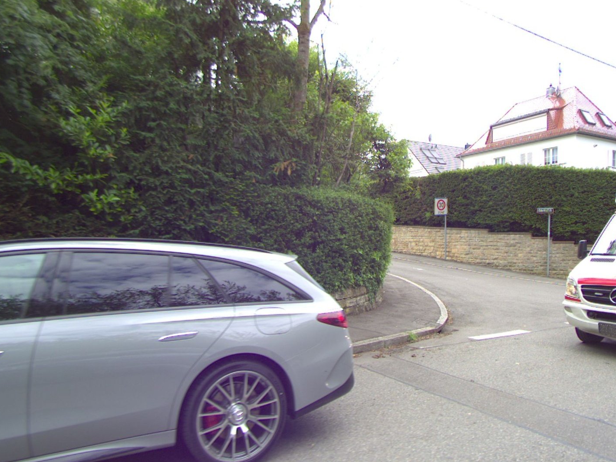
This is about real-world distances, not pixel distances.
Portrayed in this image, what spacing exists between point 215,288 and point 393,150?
26.3ft

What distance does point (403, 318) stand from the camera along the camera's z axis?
8.20 meters

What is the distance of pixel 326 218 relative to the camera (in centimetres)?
765

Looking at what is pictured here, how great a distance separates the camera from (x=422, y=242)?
23577 millimetres

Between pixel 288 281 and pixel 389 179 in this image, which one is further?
pixel 389 179

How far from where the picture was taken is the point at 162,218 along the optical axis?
6.11 meters

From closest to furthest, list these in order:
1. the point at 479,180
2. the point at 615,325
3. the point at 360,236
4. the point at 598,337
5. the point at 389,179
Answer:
1. the point at 615,325
2. the point at 598,337
3. the point at 360,236
4. the point at 389,179
5. the point at 479,180

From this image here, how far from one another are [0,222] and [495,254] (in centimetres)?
1915

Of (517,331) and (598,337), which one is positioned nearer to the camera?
(598,337)

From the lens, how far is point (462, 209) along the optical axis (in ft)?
69.6

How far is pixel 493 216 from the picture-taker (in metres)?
19.7

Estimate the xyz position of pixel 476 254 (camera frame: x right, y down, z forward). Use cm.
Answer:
(822, 109, 2059)

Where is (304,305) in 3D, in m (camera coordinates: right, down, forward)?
(-0.02, 0.55, 3.26)

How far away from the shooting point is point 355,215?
8485 mm

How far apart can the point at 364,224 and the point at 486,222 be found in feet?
46.8

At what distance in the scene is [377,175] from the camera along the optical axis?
10427mm

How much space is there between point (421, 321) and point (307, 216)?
2932mm

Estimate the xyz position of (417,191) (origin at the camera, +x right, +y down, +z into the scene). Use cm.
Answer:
(612, -211, 2370)

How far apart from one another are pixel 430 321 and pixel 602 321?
2980 mm

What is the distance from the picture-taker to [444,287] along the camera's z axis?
12719mm

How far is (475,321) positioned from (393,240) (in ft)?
55.6

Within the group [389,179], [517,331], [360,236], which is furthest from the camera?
[389,179]

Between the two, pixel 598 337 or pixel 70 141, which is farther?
pixel 598 337
